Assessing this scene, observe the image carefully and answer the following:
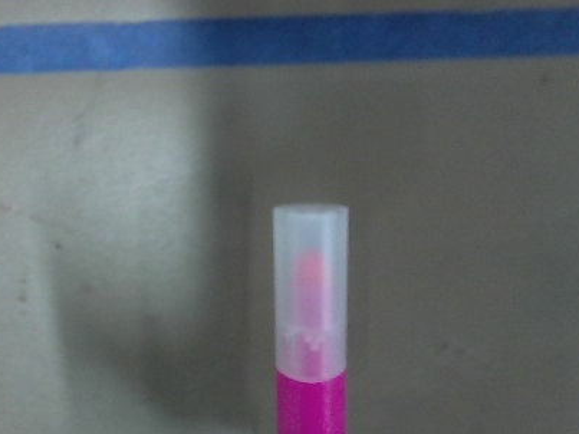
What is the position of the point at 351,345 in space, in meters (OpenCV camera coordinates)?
(0.017, 0.035, 0.181)

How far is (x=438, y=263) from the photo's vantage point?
17.8 cm

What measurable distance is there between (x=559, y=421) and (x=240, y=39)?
0.138 m

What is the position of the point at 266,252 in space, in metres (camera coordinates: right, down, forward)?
(-0.006, 0.009, 0.175)

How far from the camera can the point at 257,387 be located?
0.599 ft

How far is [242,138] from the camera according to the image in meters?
0.168

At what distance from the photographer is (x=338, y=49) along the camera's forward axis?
165 mm

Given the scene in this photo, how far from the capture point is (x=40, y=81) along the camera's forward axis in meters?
0.162

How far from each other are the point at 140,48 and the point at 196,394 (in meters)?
0.093

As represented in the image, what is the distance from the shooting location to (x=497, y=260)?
0.180 m

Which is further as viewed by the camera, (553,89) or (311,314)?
(553,89)

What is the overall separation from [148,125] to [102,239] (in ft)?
0.105

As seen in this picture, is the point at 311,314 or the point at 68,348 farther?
the point at 68,348

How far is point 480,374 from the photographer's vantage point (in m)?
0.186

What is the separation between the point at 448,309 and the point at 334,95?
66mm

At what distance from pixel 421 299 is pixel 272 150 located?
57 millimetres

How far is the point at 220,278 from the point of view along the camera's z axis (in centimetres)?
17.6

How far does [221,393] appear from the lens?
0.182 meters

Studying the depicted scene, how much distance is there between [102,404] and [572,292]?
133mm

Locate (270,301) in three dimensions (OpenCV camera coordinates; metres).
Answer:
(-0.005, 0.023, 0.177)

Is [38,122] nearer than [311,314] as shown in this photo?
No
